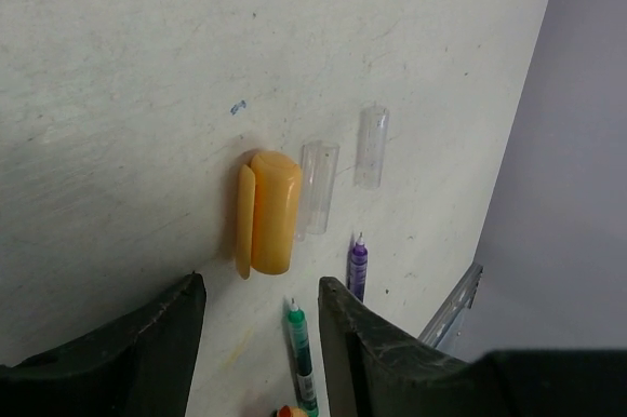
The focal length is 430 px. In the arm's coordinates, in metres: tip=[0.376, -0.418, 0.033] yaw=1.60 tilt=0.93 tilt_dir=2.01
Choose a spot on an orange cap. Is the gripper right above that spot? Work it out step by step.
Orange cap: pixel (272, 215)
Going straight down, the gripper lands at: (235, 273)
Error right in the image ≈ 0.010 m
Error up in the image ≈ 0.024 m
Image right, in the arm's axes = (cos(yaw), sin(yaw)) = (cos(1.60), sin(1.60)) = (-0.029, 1.000)
Image up, in the arm's axes = (-sin(yaw), cos(yaw)) = (-1.000, -0.029)
Move = error right × image right + error up × image up = 0.010 × (-0.029, 1.000) + 0.024 × (-1.000, -0.029) = (-0.024, 0.009) m
New position = tip + move = (0.376, -0.418) + (-0.024, 0.009) = (0.352, -0.409) m
Distance to move = √((-0.024)² + 0.009²) = 0.026 m
Lined up (within 0.02 m)? 0.026 ≥ 0.02, so no
